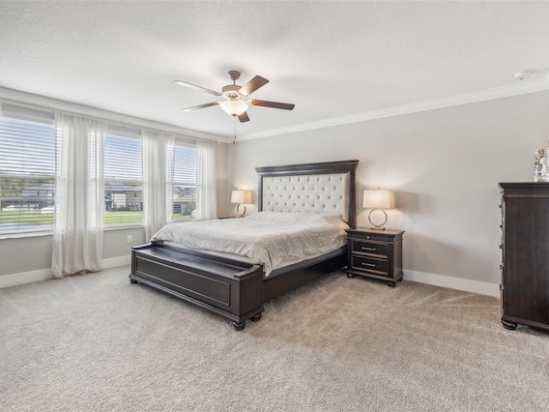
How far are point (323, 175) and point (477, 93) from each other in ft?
7.87

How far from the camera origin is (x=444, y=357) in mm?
2009

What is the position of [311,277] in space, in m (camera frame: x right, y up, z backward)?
(0.50, -0.94, -3.54)

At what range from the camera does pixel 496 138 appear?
3.29 m

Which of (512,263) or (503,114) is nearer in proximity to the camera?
(512,263)

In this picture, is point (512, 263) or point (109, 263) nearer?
point (512, 263)

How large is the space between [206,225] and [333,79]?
8.33 feet

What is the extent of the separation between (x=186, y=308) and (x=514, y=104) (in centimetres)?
456

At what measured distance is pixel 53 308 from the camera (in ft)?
9.88

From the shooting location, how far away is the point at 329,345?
86.4 inches

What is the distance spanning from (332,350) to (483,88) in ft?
11.7

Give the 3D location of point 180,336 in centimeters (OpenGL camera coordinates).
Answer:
(-82, -114, -240)

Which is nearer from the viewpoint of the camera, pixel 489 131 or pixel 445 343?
pixel 445 343

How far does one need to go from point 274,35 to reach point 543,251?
2997 mm

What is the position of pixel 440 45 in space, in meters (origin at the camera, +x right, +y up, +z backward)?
(1.50, 1.44, -2.37)

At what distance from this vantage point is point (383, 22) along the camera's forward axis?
2084mm

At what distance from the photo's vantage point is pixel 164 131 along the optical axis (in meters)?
5.25

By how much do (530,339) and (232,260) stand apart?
2803 mm

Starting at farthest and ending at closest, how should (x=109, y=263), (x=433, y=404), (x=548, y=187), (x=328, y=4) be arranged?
(x=109, y=263), (x=548, y=187), (x=328, y=4), (x=433, y=404)

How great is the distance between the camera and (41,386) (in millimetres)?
1783

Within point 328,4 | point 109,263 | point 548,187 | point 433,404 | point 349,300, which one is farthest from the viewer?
point 109,263

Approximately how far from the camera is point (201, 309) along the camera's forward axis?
296 centimetres

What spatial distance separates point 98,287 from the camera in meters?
3.64
